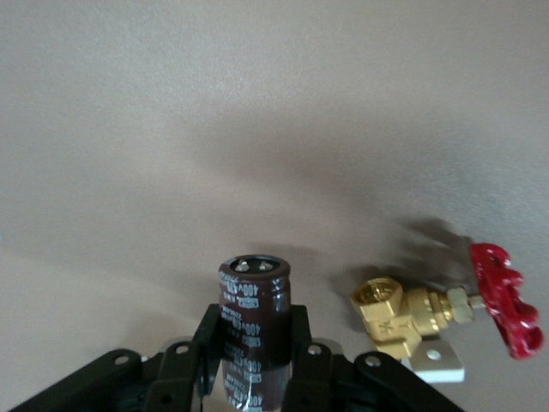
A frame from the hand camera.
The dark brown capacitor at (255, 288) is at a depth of 13.1 centimeters.
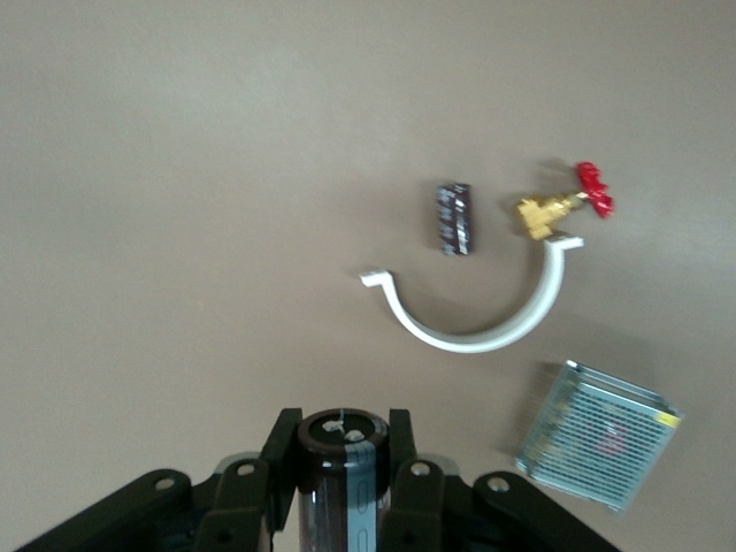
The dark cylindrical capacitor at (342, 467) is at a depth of 12.9 centimeters.
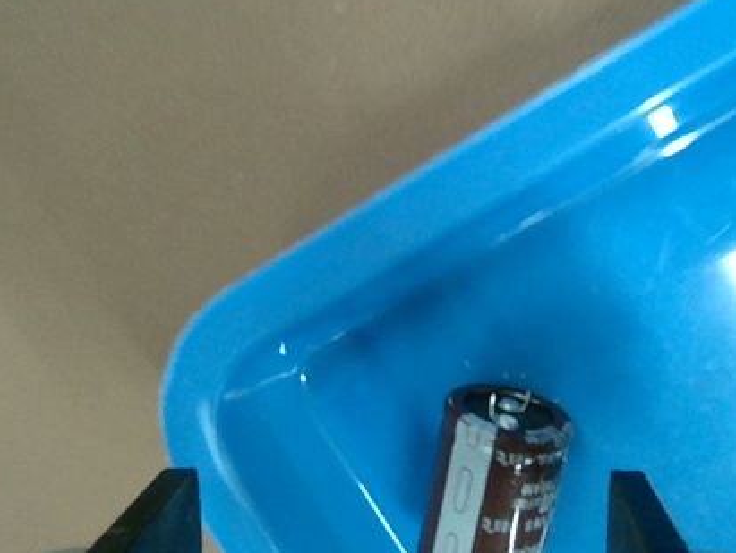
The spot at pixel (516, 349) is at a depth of 17.0 centimeters.
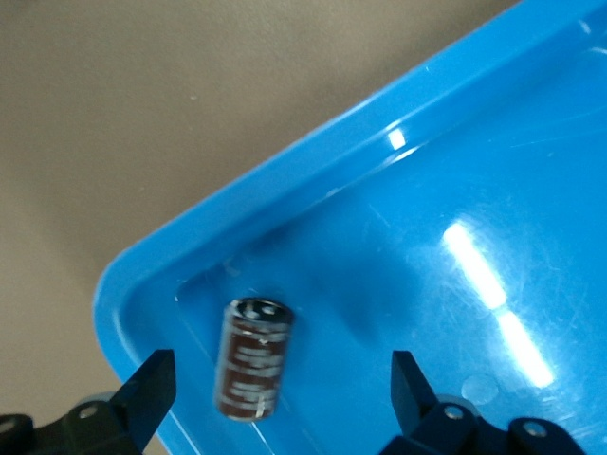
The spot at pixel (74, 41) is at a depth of 16.6 centimeters.
